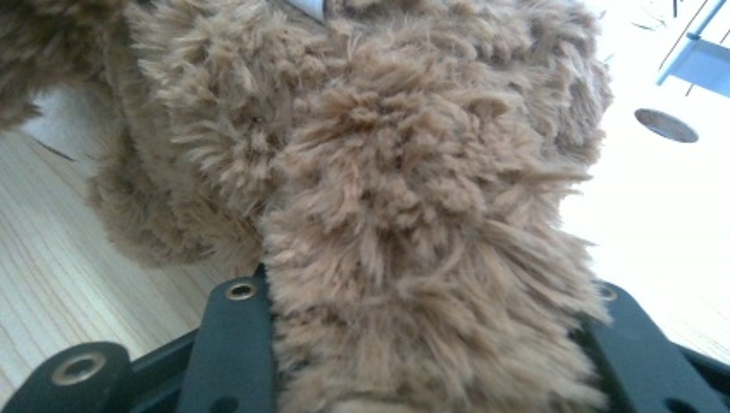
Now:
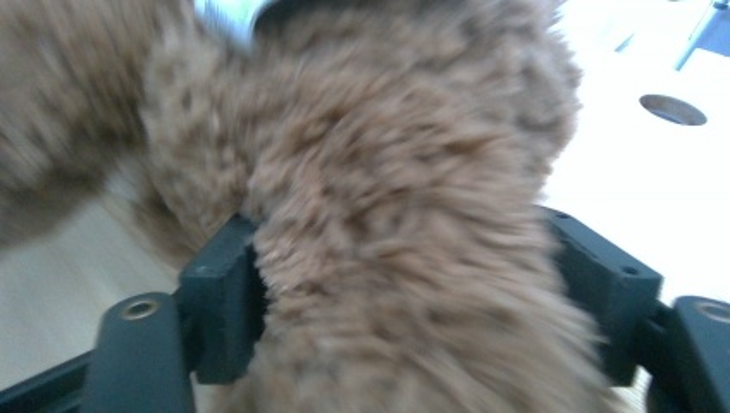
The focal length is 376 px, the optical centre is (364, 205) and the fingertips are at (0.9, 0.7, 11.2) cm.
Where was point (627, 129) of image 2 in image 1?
[624, 142]
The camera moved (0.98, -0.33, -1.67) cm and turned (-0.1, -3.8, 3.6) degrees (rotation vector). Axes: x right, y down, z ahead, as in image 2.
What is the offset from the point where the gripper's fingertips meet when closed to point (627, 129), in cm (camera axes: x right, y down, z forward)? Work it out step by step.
In image 1: (624, 142)
Lens distortion: small
With the camera's turn undone = (624, 142) rotated by (0.1, 3.8, -3.6) degrees = (658, 120)
Parallax in x = 658 - 627 = 31 px
Pixels from centre = 658 - 364 = 294 px
Depth = (focal length * move right - pixels from centre * move ahead) / parallax = (376 * 0.98 - 294 * (-1.67)) / 31 = (368.48 - (-490.98)) / 31 = 859.46 / 31 = 27.7 cm
Right of the camera: about 19.6 cm
Down from the camera: about -5.7 cm
Offset = (right, down, depth) - fingertips = (19.6, -5.7, 27.7) - (0.9, 0.7, 11.2) = (18.7, -6.4, 16.5) cm
Would the fingertips close on that exact spot? no
